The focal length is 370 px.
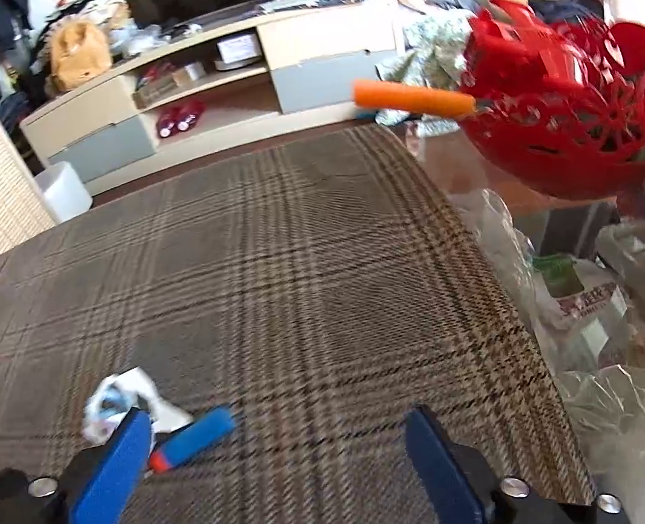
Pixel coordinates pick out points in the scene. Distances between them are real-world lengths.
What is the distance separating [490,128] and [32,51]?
1944 millimetres

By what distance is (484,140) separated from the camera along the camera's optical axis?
0.251 m

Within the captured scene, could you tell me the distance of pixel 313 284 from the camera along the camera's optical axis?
21.8cm

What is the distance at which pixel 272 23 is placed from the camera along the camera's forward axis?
1054 millimetres

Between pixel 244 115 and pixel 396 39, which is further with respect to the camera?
pixel 244 115

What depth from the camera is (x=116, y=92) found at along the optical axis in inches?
43.87

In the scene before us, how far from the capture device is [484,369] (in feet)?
0.524

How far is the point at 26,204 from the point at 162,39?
78.0 cm

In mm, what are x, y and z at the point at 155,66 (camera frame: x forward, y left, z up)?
(1174, 591, 765)

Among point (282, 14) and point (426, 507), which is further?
point (282, 14)

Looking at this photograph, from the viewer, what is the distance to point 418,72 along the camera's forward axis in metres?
1.160

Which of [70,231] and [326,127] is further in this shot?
[326,127]

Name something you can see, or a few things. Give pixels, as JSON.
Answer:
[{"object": "crumpled white-and-blue wrapper", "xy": [113, 395]}, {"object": "red openwork basket", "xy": [579, 99]}]

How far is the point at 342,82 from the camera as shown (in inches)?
48.52

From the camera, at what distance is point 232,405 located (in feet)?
0.550

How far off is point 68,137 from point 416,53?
1.328 m

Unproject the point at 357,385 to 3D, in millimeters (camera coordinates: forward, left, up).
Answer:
(166, -17, -57)

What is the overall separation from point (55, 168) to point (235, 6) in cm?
97.4
